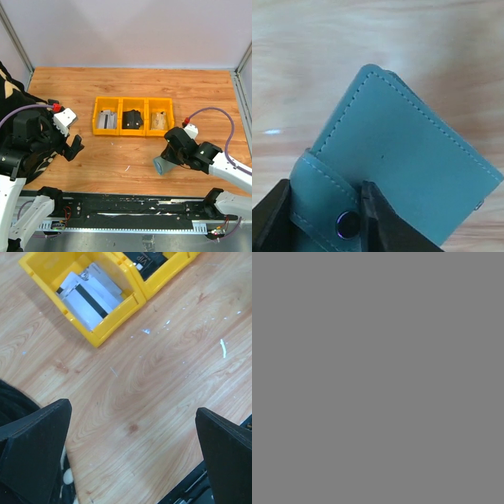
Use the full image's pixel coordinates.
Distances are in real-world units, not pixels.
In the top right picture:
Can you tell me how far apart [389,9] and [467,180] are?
103 millimetres

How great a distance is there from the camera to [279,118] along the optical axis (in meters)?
0.253

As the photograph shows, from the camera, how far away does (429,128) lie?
14.7 centimetres

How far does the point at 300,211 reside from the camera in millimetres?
131

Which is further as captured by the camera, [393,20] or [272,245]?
[393,20]

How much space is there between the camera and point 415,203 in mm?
153

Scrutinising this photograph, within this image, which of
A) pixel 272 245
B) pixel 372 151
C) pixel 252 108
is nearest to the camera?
pixel 272 245

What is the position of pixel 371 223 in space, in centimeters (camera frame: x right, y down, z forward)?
(-0.2, 2.5, 10.4)

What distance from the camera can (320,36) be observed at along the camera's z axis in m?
0.230

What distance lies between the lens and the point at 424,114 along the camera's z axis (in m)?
0.146

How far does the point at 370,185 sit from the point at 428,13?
108mm

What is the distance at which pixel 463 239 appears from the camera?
23.7 centimetres

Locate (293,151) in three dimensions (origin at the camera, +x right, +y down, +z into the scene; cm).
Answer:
(-5.4, 1.7, 25.6)

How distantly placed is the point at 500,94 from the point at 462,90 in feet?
0.061

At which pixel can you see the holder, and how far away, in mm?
(407,151), 146 mm

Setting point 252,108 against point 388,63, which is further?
point 252,108

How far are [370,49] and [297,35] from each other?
4.5cm

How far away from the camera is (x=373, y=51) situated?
223mm
